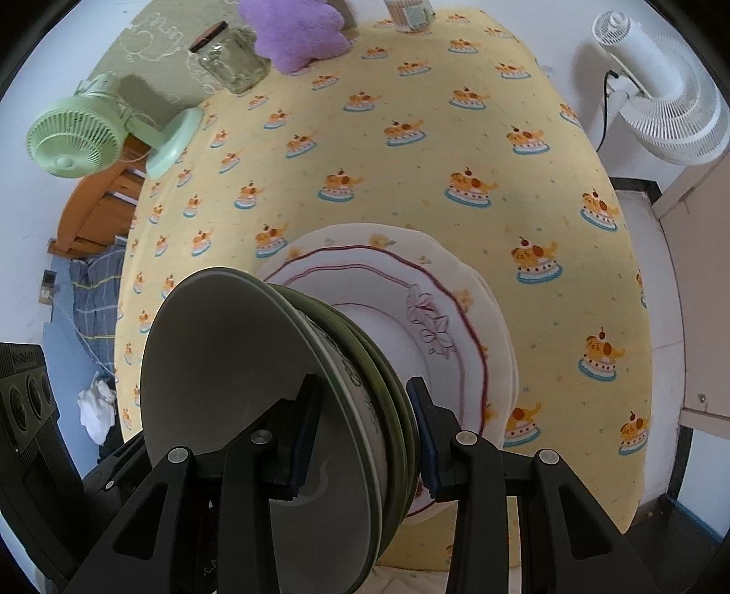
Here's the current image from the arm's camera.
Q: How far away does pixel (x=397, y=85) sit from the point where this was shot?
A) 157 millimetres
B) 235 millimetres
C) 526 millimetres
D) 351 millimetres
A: B
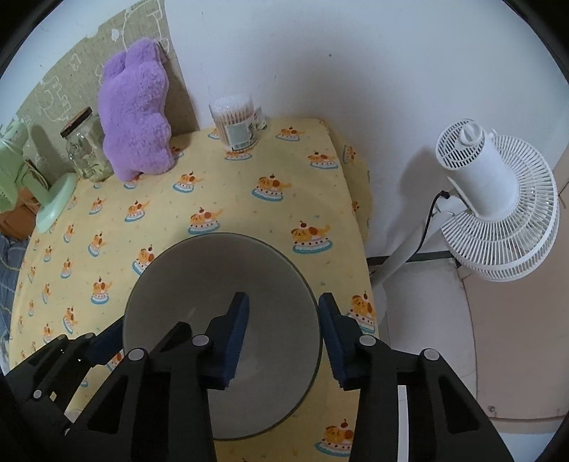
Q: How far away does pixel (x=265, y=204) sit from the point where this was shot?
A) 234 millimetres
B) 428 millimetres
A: A
